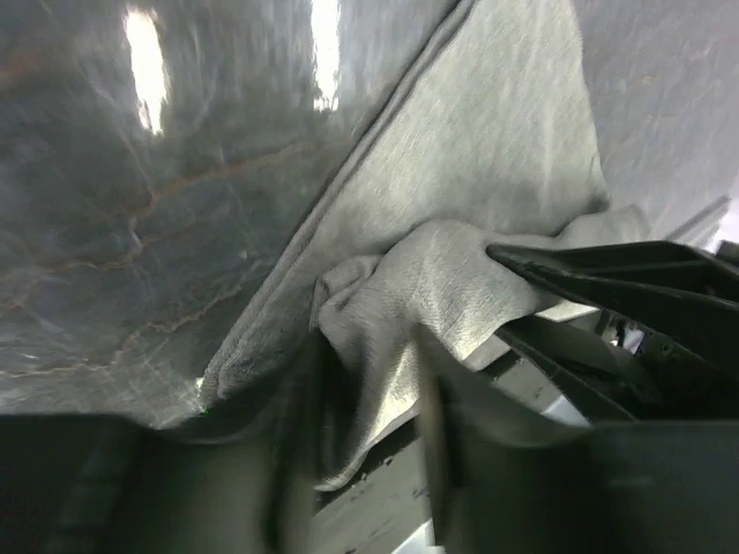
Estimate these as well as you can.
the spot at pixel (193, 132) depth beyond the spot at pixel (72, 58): 2.0 cm.
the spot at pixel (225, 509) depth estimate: 5.6 cm.
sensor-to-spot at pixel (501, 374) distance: 31.8 cm.
